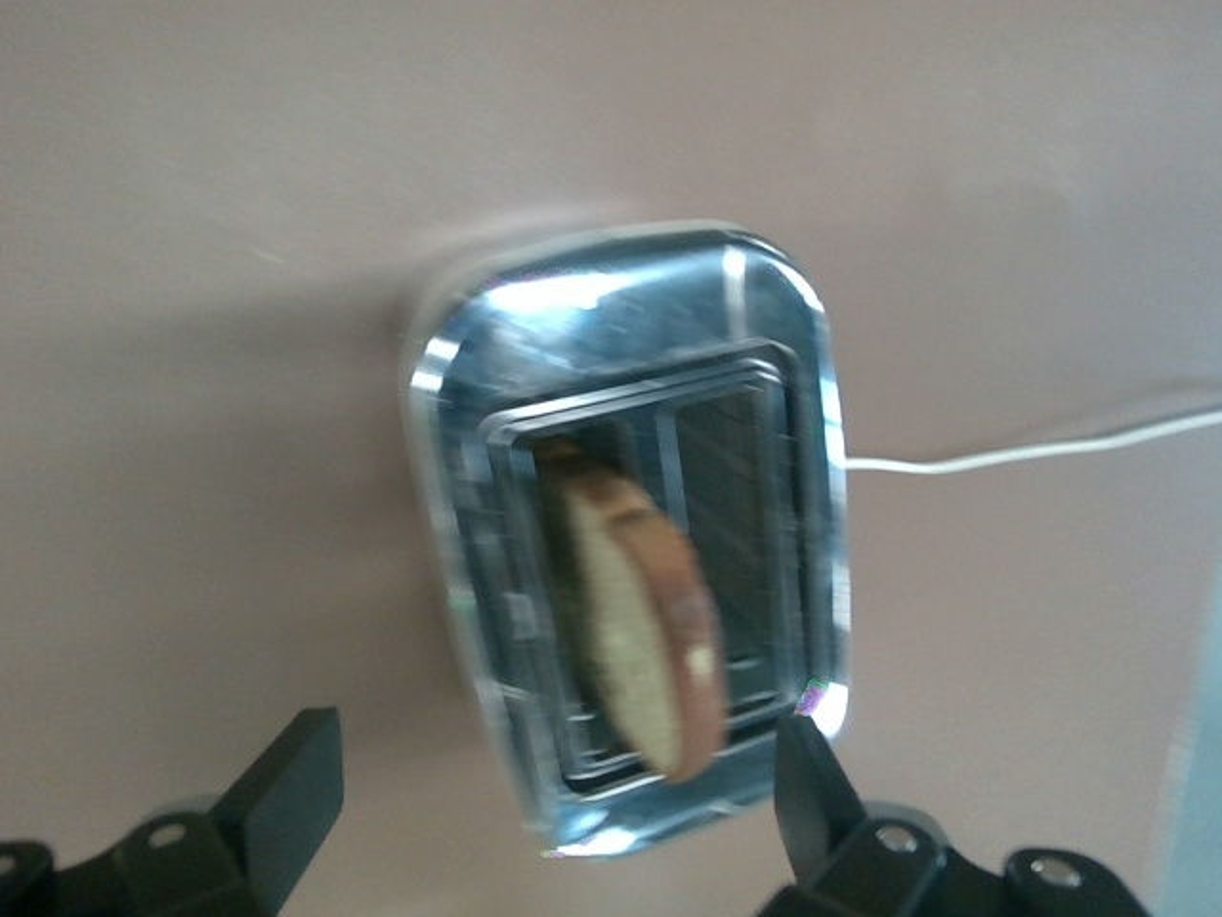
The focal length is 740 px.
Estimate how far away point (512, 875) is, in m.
0.52
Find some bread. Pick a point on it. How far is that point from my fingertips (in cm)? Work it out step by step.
Where the fingertips would meet: at (567, 730), depth: about 16.4 cm
Bread: at (646, 629), depth: about 23.2 cm
Forward = object depth - fingertip depth = 23.2 - 16.4 = 6.8 cm
Right of the fingertips: about 2.0 cm
Down from the fingertips: about -0.7 cm
Distance = sqrt(forward^2 + right^2 + down^2) = sqrt(6.8^2 + 2.0^2 + (-0.7)^2) = 7.1 cm
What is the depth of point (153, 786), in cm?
42.6
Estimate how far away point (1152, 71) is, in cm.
49.4
